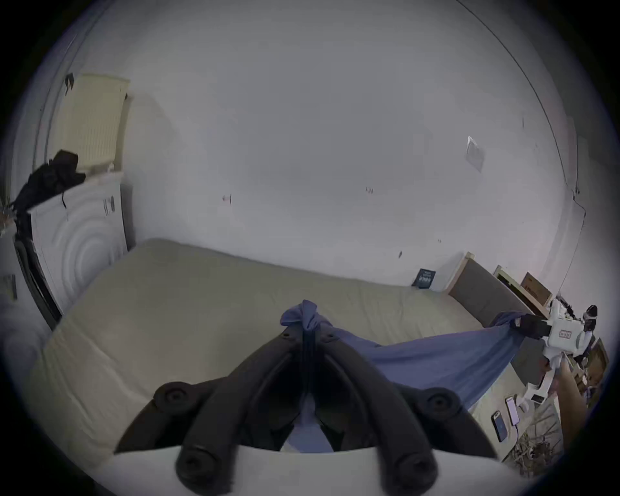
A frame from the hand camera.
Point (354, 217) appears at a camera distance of 34.2 inches.
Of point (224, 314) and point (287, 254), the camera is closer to point (224, 314).
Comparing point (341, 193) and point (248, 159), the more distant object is point (341, 193).
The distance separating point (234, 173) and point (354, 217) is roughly 23.5 inches.
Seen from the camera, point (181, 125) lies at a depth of 22.8 inches.
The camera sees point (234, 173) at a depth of 28.4 inches.
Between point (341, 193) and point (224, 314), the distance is 27.1 inches.
